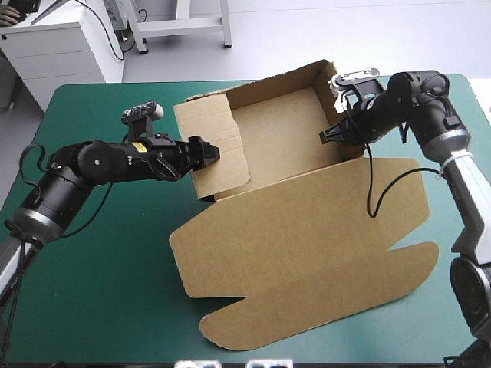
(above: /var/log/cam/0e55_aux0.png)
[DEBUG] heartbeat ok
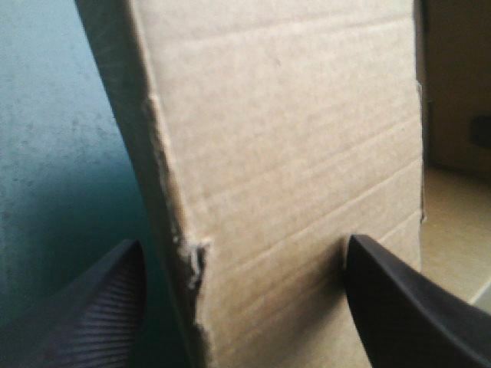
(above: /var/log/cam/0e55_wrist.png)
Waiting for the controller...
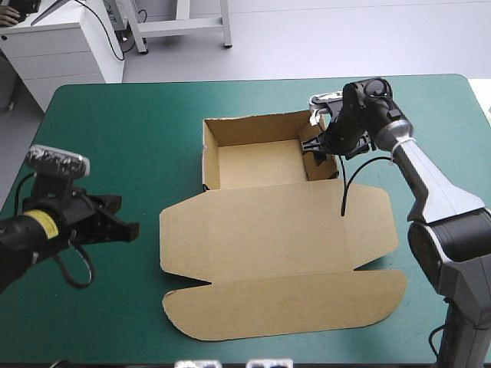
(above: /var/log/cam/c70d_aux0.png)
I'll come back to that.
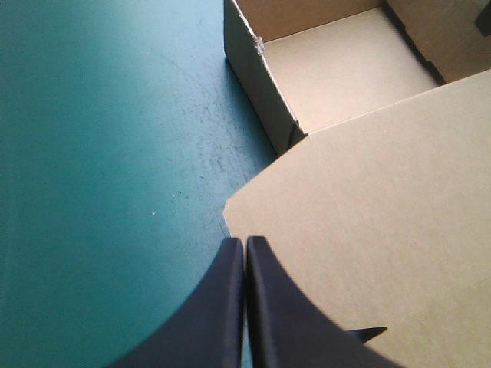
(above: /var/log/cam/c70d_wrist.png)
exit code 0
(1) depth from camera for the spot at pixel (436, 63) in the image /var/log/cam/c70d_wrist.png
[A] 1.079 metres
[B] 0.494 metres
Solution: B
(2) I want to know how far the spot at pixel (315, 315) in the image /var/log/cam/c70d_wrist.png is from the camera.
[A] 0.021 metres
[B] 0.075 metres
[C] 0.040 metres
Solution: B
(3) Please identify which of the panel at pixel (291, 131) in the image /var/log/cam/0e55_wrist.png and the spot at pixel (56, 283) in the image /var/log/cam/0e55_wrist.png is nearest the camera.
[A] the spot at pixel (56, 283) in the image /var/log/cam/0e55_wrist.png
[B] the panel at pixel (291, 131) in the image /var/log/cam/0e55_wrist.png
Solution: B
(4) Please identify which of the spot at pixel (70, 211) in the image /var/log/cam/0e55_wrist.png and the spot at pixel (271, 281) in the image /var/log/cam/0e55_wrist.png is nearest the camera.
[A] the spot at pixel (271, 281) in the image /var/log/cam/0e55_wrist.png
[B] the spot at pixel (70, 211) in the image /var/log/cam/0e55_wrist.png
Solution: A
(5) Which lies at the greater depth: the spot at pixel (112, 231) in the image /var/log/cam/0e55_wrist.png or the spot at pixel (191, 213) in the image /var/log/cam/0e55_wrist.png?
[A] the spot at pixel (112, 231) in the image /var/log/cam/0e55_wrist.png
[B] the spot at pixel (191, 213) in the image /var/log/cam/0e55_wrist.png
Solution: A
